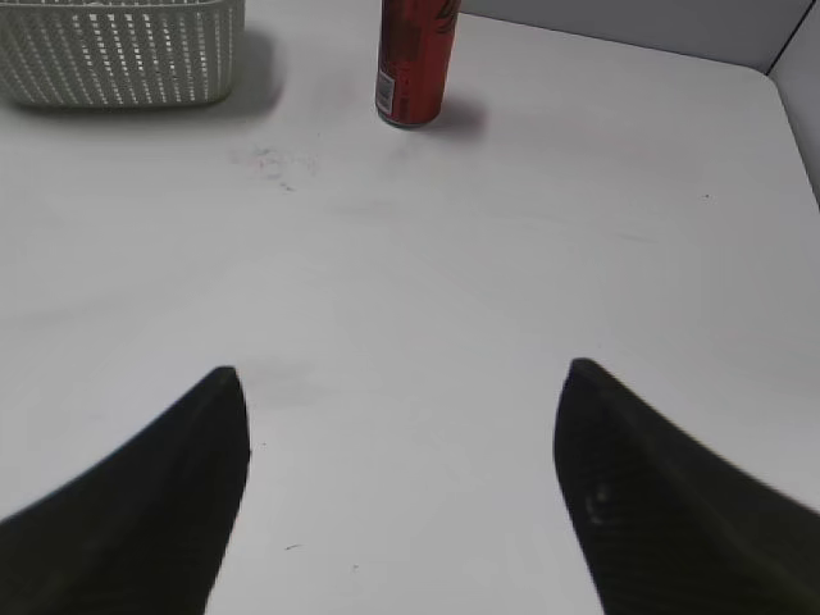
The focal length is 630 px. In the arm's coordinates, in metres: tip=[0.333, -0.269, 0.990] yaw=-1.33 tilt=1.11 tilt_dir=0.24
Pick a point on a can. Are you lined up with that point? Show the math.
Can: at (413, 58)
Where the gripper would land, going straight down: below the image
Gap right in the image ≈ 0.011 m
Gap up in the image ≈ 0.359 m
Image right, in the arm's axes = (cos(yaw), sin(yaw)) = (cos(-1.33), sin(-1.33)) = (0.238, -0.971)
Image up, in the arm's axes = (-sin(yaw), cos(yaw)) = (0.971, 0.238)
Move = gap right × image right + gap up × image up = 0.011 × (0.238, -0.971) + 0.359 × (0.971, 0.238) = (0.351, 0.075) m
Target = tip + move = (0.333, -0.269) + (0.351, 0.075) = (0.684, -0.194) m
Distance to move = √(0.351² + 0.075²) = 0.359 m
Lined up (within 0.02 m)? 0.359 ≥ 0.02, so no
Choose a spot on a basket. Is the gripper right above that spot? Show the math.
Basket: at (122, 53)
Where the gripper would land, going straight down: below the image
Gap right in the image ≈ -0.188 m
Gap up in the image ≈ 0.344 m
Image right, in the arm's axes = (cos(yaw), sin(yaw)) = (cos(-1.33), sin(-1.33)) = (0.238, -0.971)
Image up, in the arm's axes = (-sin(yaw), cos(yaw)) = (0.971, 0.238)
Move = gap right × image right + gap up × image up = -0.188 × (0.238, -0.971) + 0.344 × (0.971, 0.238) = (0.289, 0.264) m
Target = tip + move = (0.333, -0.269) + (0.289, 0.264) = (0.622, -0.005) m
Distance to move = √(0.289² + 0.264²) = 0.391 m
Lined up (within 0.02 m)? 0.391 ≥ 0.02, so no
